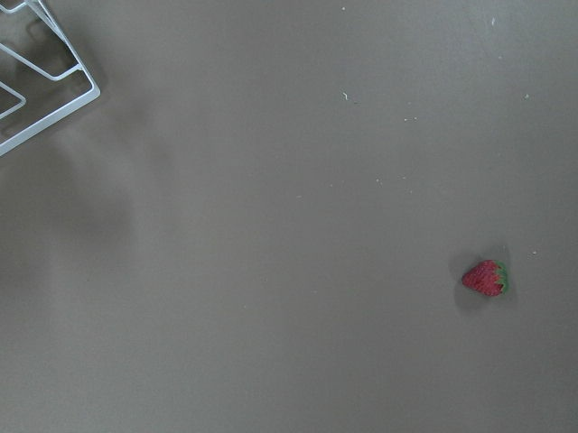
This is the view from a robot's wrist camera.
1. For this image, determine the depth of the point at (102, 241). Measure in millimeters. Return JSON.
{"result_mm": 373}
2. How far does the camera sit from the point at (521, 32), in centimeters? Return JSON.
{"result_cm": 40.8}
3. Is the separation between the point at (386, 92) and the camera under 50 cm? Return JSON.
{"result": true}
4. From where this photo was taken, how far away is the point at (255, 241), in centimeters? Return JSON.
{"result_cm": 37.9}
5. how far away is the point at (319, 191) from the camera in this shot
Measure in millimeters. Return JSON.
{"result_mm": 386}
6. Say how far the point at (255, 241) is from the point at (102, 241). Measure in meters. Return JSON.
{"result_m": 0.135}
